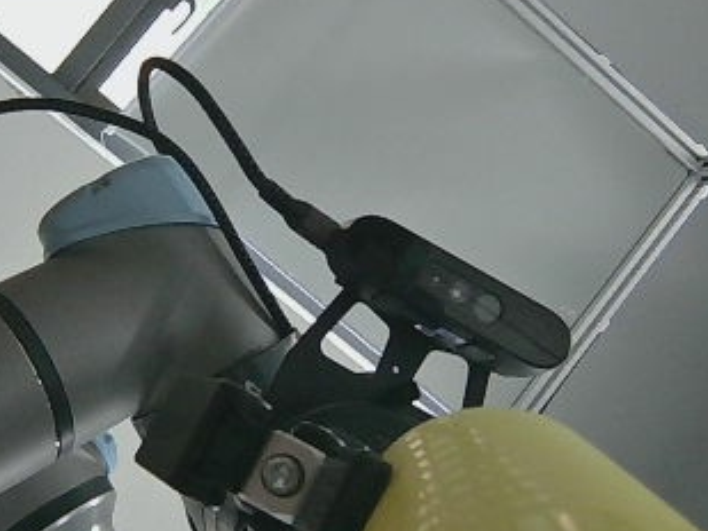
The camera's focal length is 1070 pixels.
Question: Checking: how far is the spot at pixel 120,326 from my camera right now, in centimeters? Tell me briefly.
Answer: The spot at pixel 120,326 has a depth from the camera of 47.6 cm.

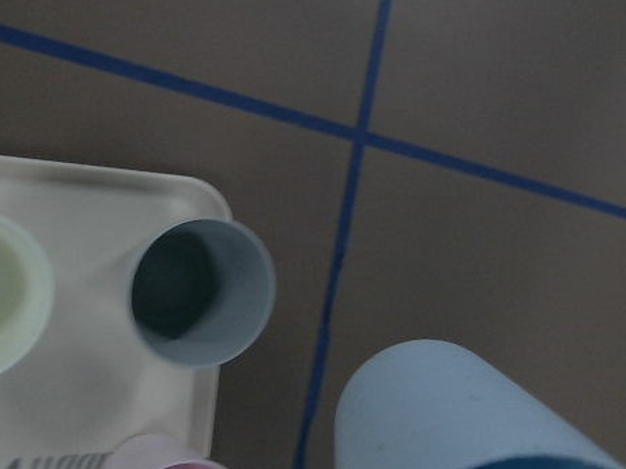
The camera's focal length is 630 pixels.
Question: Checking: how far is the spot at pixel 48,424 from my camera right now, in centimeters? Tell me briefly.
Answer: The spot at pixel 48,424 has a depth from the camera of 36.0 cm.

